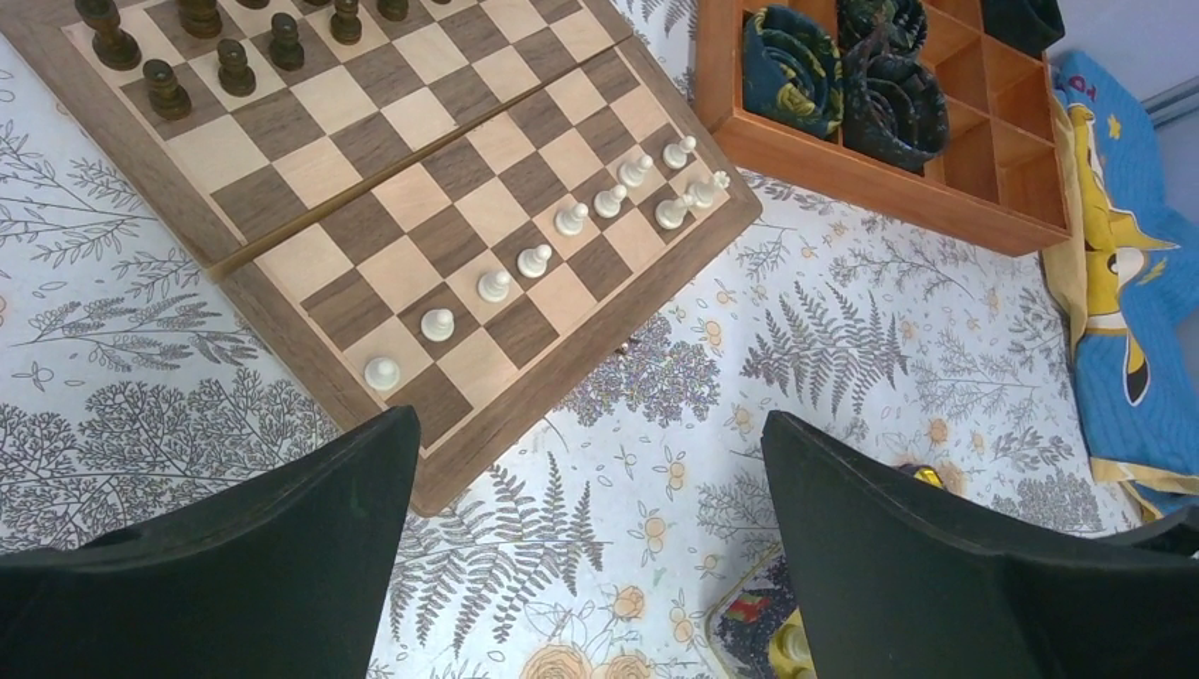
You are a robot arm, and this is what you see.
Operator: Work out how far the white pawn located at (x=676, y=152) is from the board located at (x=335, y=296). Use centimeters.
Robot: around 22.0 centimeters
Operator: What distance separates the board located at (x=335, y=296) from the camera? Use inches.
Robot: around 11.3 inches
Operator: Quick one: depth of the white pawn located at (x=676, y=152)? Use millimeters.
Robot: around 381 millimeters
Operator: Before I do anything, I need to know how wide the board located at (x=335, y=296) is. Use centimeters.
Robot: around 14.2 centimeters
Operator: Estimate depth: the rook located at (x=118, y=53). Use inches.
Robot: around 10.4 inches
